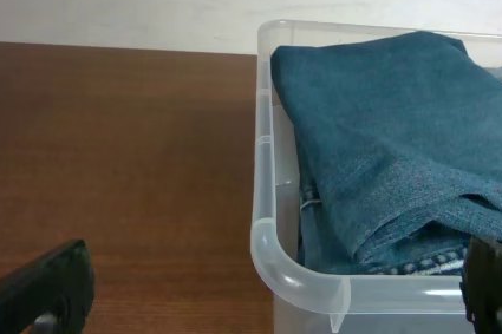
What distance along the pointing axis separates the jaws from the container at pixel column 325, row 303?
Looks like 18 millimetres.

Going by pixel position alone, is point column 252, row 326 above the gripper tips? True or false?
False.

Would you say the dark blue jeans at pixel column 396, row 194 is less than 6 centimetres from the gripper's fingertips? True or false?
False.

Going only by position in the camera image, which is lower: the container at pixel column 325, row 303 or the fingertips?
In the camera image, the container at pixel column 325, row 303 appears lower than the fingertips.

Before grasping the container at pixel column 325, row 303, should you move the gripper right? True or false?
True.

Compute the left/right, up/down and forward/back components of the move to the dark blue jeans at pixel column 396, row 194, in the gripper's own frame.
Move 54 millimetres to the right, 34 millimetres down and 72 millimetres forward.

